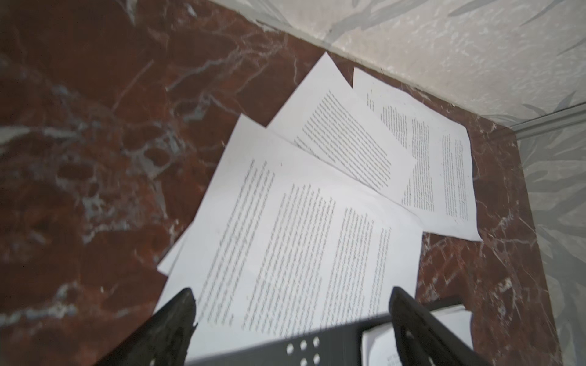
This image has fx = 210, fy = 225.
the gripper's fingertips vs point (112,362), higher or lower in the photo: higher
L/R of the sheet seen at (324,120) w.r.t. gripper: right
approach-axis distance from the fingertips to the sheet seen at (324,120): 0.208 m
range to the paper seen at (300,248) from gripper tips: 0.128 m
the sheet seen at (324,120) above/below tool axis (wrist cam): up 0.036 m
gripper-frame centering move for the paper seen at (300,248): right 0.010 m, down 0.071 m
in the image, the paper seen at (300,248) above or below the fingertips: above
